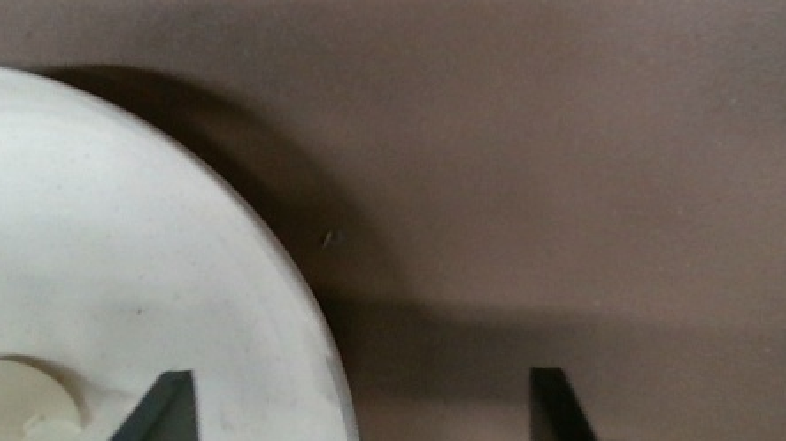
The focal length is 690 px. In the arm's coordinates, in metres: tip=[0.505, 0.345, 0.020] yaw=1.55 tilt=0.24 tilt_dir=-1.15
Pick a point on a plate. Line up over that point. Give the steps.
Plate: at (20, 220)
Going straight down, the gripper lands at: (384, 347)
Offset right in the image ≈ -0.105 m
Offset up in the image ≈ 0.032 m
Image right, in the arm's axes = (cos(yaw), sin(yaw)) = (cos(1.55), sin(1.55)) = (0.021, 1.000)
Image up, in the arm's axes = (-sin(yaw), cos(yaw)) = (-1.000, 0.021)
Move = offset right · image right + offset up · image up = -0.105 · (0.021, 1.000) + 0.032 · (-1.000, 0.021) = (-0.034, -0.104) m
New position = tip + move = (0.505, 0.345) + (-0.034, -0.104) = (0.471, 0.241) m
Length of the move = √((-0.034)² + (-0.104)²) = 0.109 m
Already lined up (within 0.02 m)? 0.109 ≥ 0.02, so no
